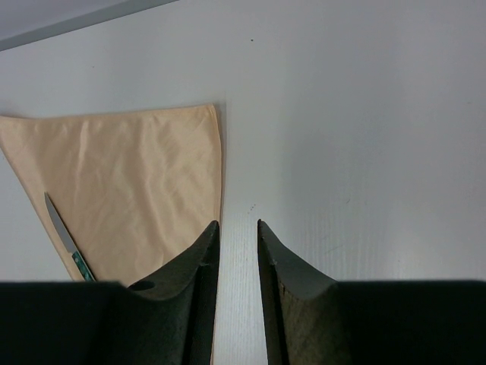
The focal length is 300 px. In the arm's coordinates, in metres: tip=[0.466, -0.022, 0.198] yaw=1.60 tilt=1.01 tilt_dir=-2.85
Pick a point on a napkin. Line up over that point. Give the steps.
Napkin: at (129, 179)
Spot straight below the gripper: (305, 217)
Error right in the picture ≈ -0.245 m
Error up in the picture ≈ 0.053 m
Picture right, in the arm's axes = (cos(yaw), sin(yaw)) = (cos(1.60), sin(1.60)) = (-0.029, 1.000)
Picture up, in the arm's axes = (-sin(yaw), cos(yaw)) = (-1.000, -0.029)
Move = error right * picture right + error up * picture up = -0.245 * (-0.029, 1.000) + 0.053 * (-1.000, -0.029) = (-0.046, -0.247) m
Goal = tip + move = (0.466, -0.022) + (-0.046, -0.247) = (0.420, -0.269) m
Distance to move = sqrt((-0.046)^2 + (-0.247)^2) = 0.251 m
Lined up before the move (within 0.02 m)? 0.251 >= 0.02, so no
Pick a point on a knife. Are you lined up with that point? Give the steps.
Knife: at (64, 237)
Spot straight below the gripper: (305, 217)
Error right in the picture ≈ -0.372 m
Error up in the picture ≈ -0.033 m
Picture right, in the arm's axes = (cos(yaw), sin(yaw)) = (cos(1.60), sin(1.60)) = (-0.029, 1.000)
Picture up, in the arm's axes = (-sin(yaw), cos(yaw)) = (-1.000, -0.029)
Move = error right * picture right + error up * picture up = -0.372 * (-0.029, 1.000) + (-0.033) * (-1.000, -0.029) = (0.044, -0.371) m
Goal = tip + move = (0.466, -0.022) + (0.044, -0.371) = (0.510, -0.393) m
Distance to move = sqrt(0.044^2 + (-0.371)^2) = 0.374 m
Lined up (within 0.02 m)? 0.374 >= 0.02, so no
